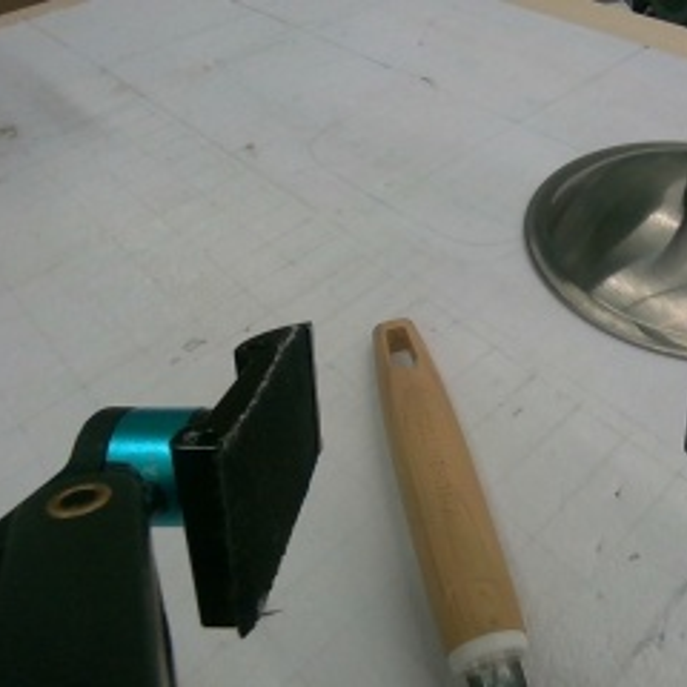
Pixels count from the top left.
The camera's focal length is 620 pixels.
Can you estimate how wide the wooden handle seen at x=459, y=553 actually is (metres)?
0.02m.
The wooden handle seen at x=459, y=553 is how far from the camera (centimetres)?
16cm.
